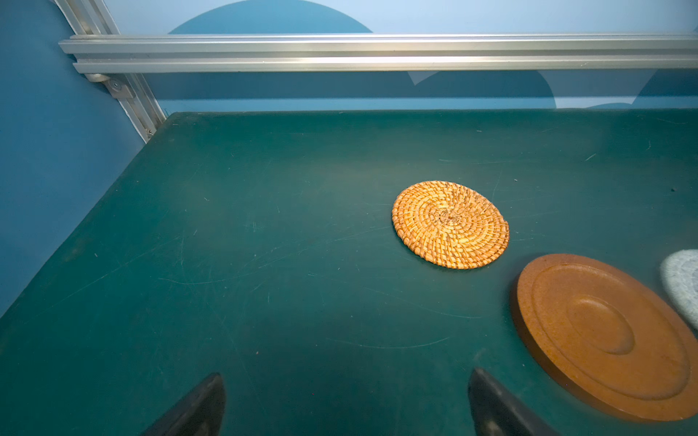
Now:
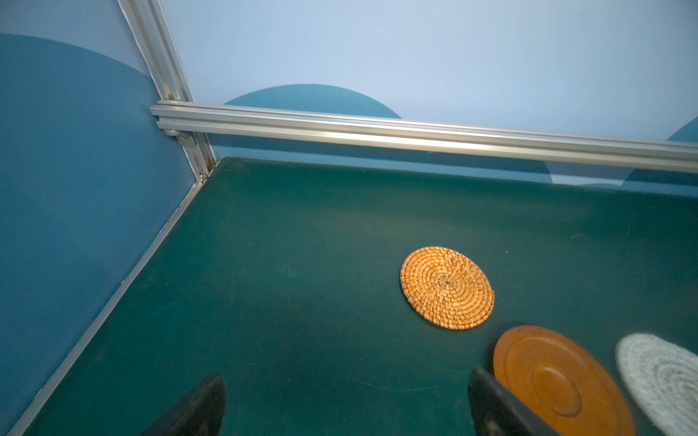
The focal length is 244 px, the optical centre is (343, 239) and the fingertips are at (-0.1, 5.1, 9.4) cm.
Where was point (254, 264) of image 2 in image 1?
[210, 222]
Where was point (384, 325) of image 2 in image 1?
[377, 272]
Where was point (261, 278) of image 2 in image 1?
[219, 236]
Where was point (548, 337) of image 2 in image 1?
[580, 264]
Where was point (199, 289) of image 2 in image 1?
[139, 256]
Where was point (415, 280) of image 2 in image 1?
[411, 219]
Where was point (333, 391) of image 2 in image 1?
[317, 358]
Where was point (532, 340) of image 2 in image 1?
[561, 270]
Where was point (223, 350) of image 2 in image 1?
[169, 325]
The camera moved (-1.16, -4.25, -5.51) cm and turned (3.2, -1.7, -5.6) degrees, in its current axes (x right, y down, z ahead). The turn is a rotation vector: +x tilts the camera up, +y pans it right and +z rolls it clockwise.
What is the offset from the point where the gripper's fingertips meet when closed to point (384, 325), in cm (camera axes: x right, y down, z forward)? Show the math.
Same point in image 1: (377, 272)
Lens distortion: small, but non-square pixels can throw off triangulation
Depth by eye: about 25.2 cm
Right of the camera: about 4.2 cm
Down from the camera: about 8.2 cm
Offset = (right, down, depth) - fingertips = (4.2, 8.2, 25.2) - (-0.1, 5.1, 9.4) = (4.3, 3.1, 15.8) cm
Would closing now pinch that exact spot? no
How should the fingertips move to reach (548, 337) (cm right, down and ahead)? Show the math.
Same point in image 1: (580, 264)
Lens distortion: small
With the camera's turn undone = (580, 264) rotated by (-3.2, 1.7, 5.6) degrees = (593, 303)
Shift in x = 593 - 548 = 45 px
Pixels from centre = 593 - 343 = 250 px
Depth = (focal length * move right - pixels from centre * move ahead) / shift = (244 * (-1.16) - 250 * (-5.51)) / 45 = (-283.04 - (-1377.5)) / 45 = 1094.46 / 45 = 24.3 cm
Right of the camera: about 20.4 cm
Down from the camera: about 9.0 cm
Offset = (right, down, depth) - fingertips = (20.4, 9.0, 24.3) - (-0.1, 5.1, 9.4) = (20.5, 3.9, 14.9) cm
Would closing now pinch that exact spot? no
